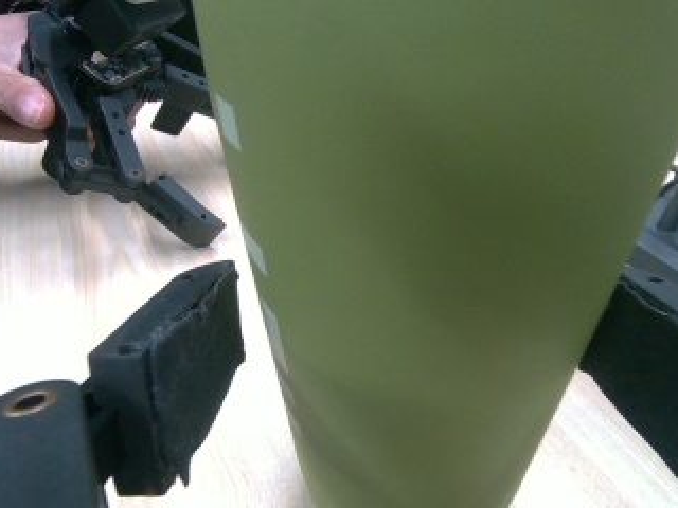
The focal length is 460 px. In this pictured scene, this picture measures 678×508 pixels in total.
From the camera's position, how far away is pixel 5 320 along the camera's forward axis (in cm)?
21.4

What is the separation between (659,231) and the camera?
21.2 cm

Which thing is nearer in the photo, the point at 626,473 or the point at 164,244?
the point at 626,473

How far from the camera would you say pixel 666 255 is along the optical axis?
0.669 feet

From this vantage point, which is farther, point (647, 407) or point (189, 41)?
point (189, 41)

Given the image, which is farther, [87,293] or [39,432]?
[87,293]

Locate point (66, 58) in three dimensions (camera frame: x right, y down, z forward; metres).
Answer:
(-0.126, -0.091, 0.221)

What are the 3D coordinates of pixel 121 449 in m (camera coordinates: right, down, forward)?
(-0.030, 0.028, 0.067)

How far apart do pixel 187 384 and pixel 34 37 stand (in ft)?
0.707

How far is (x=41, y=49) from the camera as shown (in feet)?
0.704

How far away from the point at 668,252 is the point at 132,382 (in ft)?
0.755

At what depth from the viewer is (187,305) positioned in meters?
0.078

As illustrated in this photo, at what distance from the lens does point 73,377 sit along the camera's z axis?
7.47 inches

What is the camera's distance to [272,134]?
0.185ft

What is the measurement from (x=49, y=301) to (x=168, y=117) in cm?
12.7

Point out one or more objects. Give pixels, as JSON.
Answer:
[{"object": "green bottle", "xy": [452, 212]}]

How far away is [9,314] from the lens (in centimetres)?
21.7
